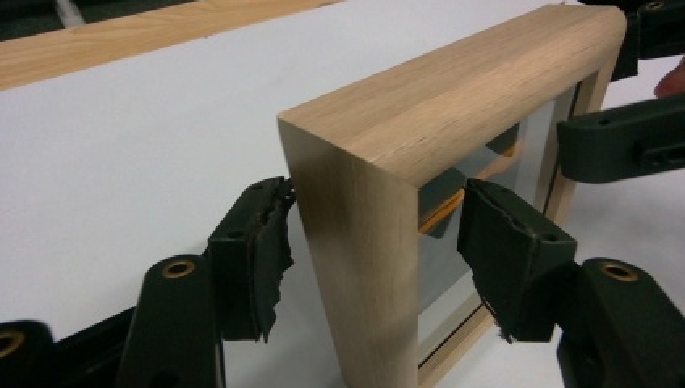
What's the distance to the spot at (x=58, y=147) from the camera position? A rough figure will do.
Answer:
0.20 m
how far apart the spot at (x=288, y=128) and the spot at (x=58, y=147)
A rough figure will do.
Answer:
0.20 m
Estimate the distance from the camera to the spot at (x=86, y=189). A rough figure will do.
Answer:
0.19 m
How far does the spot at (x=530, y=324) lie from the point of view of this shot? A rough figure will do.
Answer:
0.07 m
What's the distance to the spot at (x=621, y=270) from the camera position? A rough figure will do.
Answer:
0.07 m
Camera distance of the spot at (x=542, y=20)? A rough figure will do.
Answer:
0.11 m
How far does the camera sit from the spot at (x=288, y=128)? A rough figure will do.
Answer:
0.07 m
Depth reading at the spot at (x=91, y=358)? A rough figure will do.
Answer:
0.06 m
